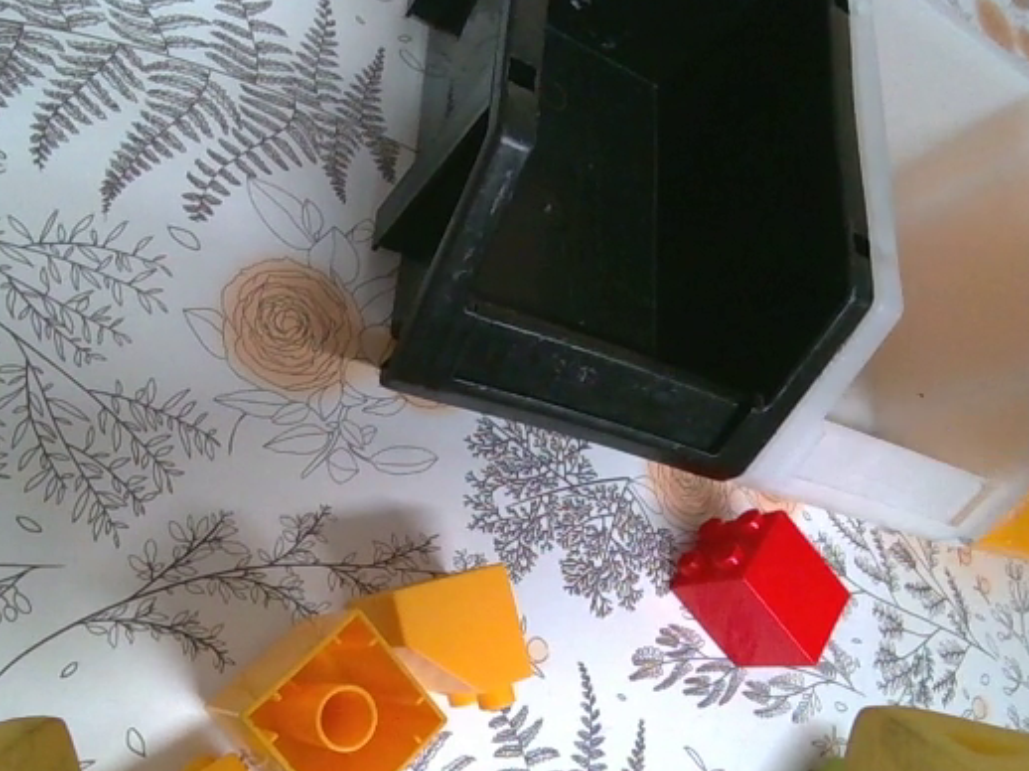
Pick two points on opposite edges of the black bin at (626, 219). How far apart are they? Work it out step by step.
Actual span ≈ 13.8 cm
Opposite edges: (378, 232), (867, 232)
Span in the image = 867 − 378 = 489 px
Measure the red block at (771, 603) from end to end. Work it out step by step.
Actual span ≈ 5.4 cm
Opposite edges: (706, 523), (817, 660)
Span in the image = √((817 − 706)² + (660 − 523)²) = 176 px
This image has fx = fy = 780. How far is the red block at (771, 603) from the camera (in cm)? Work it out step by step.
Depth = focal length × actual span ÷ span in the image = 780 × 5.4 ÷ 176 = 23.9 cm
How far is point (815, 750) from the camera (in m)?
0.27
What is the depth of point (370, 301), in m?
0.23
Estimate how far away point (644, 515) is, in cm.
25.8
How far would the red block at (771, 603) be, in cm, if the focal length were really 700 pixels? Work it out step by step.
Depth = focal length × actual span ÷ span in the image = 700 × 5.4 ÷ 176 = 21.5 cm
